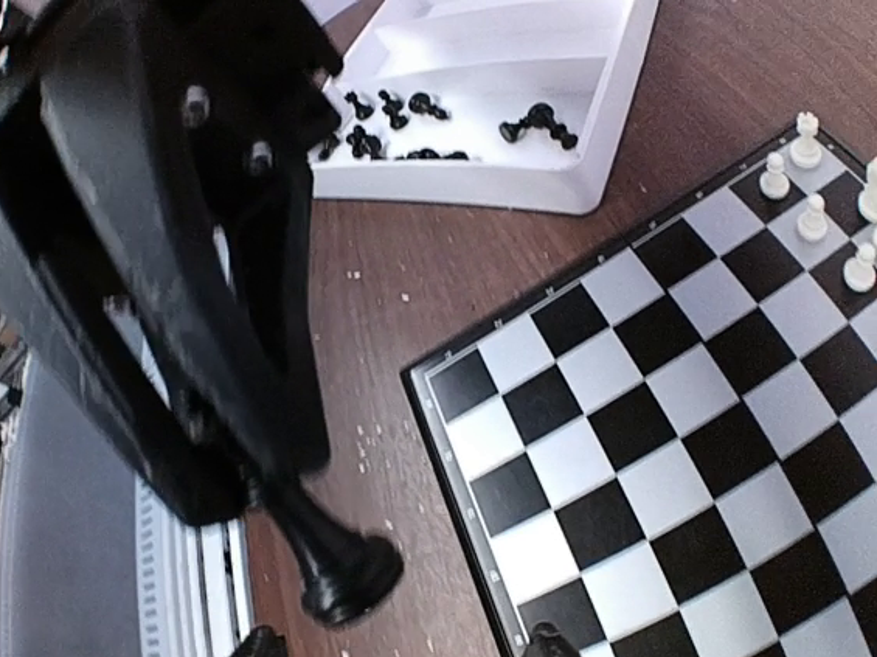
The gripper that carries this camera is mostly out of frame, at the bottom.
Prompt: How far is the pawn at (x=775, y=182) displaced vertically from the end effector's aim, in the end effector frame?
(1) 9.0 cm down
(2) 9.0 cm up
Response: 2

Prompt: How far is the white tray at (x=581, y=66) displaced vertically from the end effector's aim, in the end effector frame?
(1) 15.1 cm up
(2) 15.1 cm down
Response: 1

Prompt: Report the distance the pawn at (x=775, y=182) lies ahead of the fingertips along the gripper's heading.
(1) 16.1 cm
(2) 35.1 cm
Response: 1

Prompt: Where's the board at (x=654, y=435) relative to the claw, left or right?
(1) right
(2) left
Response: 1

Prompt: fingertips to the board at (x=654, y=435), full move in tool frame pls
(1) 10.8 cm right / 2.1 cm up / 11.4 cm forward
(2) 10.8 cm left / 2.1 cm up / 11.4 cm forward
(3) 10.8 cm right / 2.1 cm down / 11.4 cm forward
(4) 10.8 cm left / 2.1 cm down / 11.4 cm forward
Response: 3

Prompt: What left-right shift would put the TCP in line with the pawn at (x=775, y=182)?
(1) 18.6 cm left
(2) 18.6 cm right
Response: 2

